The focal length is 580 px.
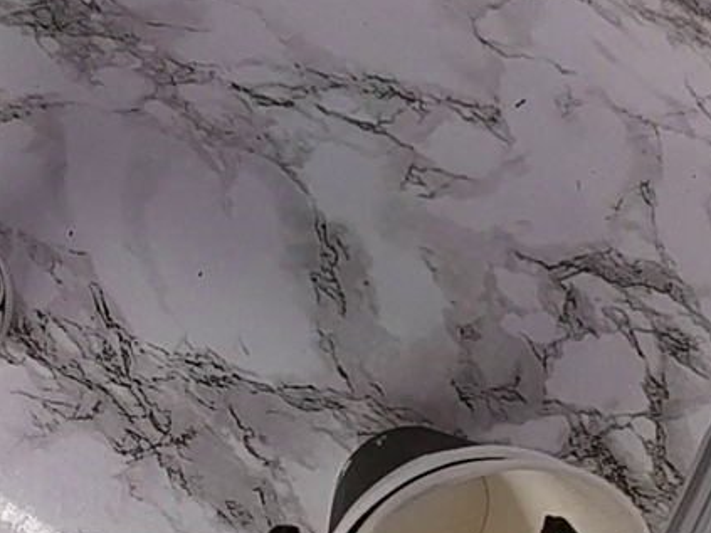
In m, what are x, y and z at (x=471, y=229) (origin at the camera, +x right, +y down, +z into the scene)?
(0.052, -0.016, 0.255)

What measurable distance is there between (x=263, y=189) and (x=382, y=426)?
11.4 centimetres

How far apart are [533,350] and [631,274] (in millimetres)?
64

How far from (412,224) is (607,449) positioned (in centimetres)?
14.3

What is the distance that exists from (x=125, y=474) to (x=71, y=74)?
0.184m

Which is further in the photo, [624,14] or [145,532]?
[624,14]

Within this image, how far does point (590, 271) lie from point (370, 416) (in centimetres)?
12.2

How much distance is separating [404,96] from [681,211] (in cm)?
15.5

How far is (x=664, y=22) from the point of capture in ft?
0.908

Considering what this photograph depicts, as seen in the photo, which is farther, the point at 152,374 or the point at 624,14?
the point at 624,14

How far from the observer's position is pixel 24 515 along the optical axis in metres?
0.224

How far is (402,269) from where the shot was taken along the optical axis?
0.250m

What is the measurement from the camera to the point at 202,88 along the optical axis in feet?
0.820

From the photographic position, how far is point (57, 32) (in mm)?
246

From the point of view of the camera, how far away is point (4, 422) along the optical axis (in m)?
0.228

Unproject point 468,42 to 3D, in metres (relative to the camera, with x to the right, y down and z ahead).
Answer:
(0.053, -0.109, 0.263)

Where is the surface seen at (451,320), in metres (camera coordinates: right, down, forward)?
(0.042, 0.024, 0.250)

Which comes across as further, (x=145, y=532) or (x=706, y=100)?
(x=706, y=100)

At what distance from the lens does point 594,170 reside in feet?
0.864

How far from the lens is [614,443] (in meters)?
0.252

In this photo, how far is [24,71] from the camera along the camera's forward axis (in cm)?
24.3
